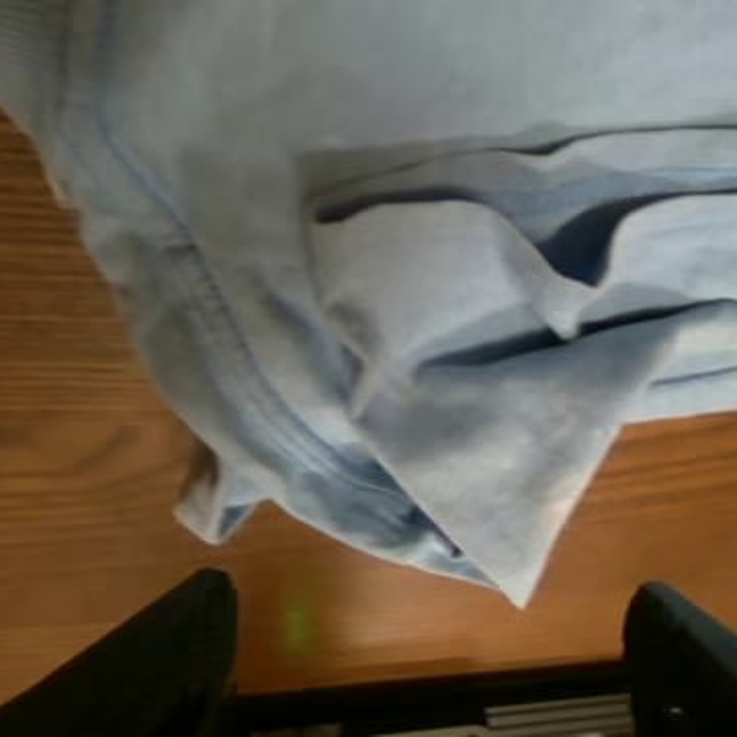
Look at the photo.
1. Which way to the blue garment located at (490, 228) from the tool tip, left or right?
right
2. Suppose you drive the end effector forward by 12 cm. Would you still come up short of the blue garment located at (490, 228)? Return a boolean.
false
